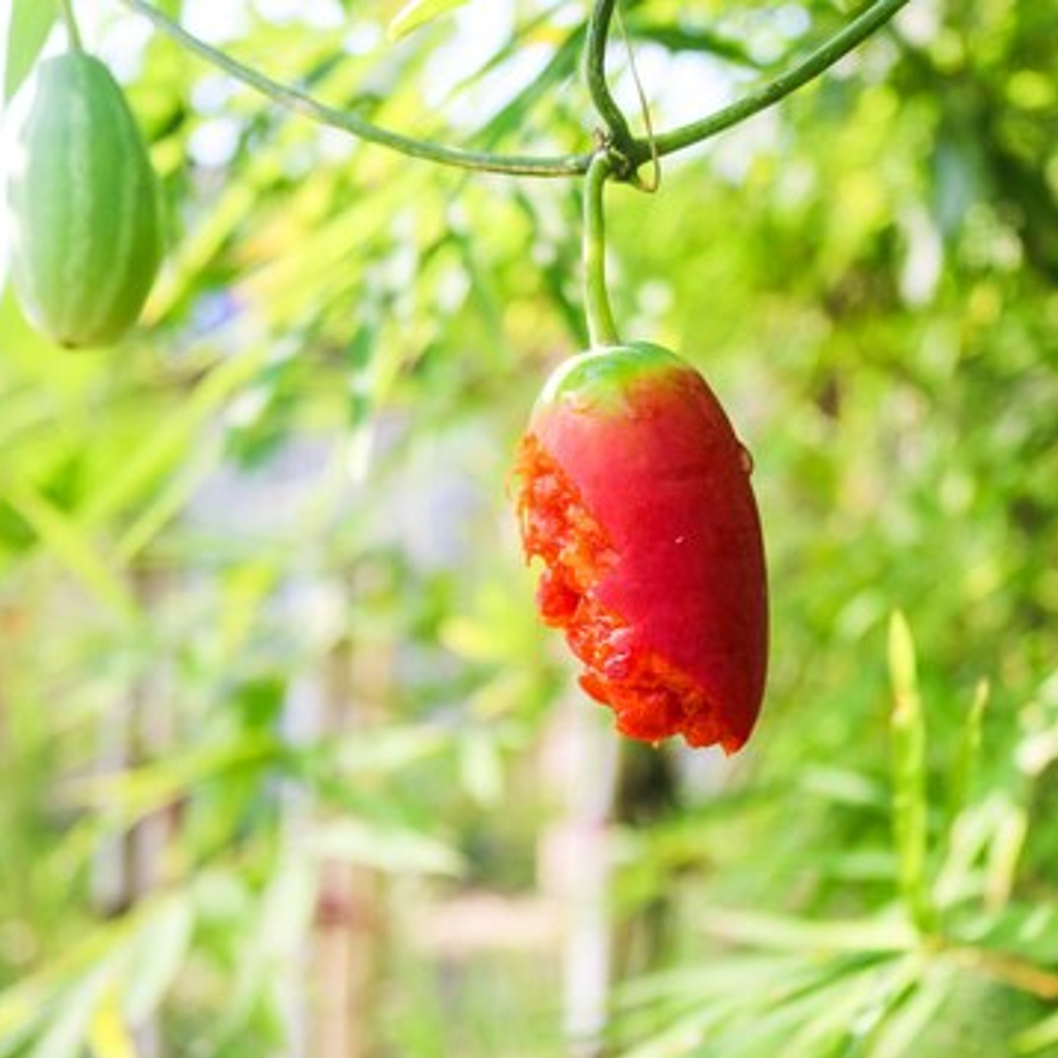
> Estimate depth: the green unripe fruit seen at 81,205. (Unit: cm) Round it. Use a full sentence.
From the lens, the green unripe fruit seen at 81,205 is about 45 cm away.
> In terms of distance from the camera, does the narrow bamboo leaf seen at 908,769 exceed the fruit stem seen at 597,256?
yes
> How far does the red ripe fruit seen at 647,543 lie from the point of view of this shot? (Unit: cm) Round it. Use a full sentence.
The red ripe fruit seen at 647,543 is at a depth of 38 cm.
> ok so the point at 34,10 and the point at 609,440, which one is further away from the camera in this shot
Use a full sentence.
Between the point at 34,10 and the point at 609,440, the greater distance from the camera belongs to the point at 34,10.
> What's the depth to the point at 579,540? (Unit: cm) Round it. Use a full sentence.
As far as I can tell, the point at 579,540 is 38 cm from the camera.
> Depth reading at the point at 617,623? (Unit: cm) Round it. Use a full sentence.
Seen from the camera, the point at 617,623 lies at a depth of 38 cm.
